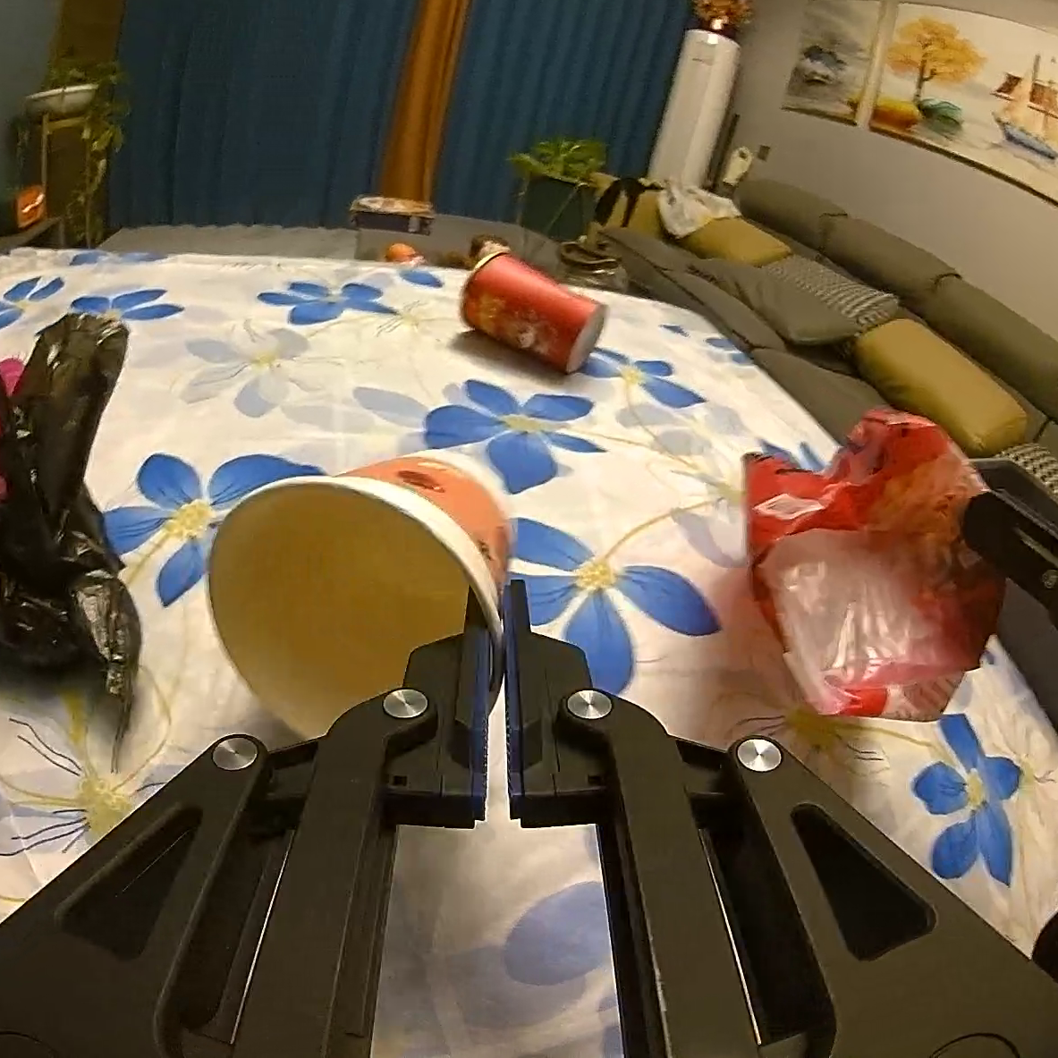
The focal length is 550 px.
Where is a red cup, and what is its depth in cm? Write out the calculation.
Position in the image: (515, 305)
Opposite edges: (513, 346), (549, 278)
Span in pixels = sqrt((549 - 513)**2 + (346 - 278)**2) = 77 px
Actual span ~ 5.3 cm
Depth = focal length * actual span / span in pixels = 550 * 5.3 / 77 = 37.9 cm
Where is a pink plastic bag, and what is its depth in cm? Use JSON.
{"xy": [884, 607], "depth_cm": 12.4}
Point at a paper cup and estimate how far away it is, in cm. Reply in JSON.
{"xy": [292, 596], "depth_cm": 12.4}
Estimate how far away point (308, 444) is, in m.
0.254
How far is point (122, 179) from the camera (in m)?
2.320
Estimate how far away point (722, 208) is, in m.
2.330
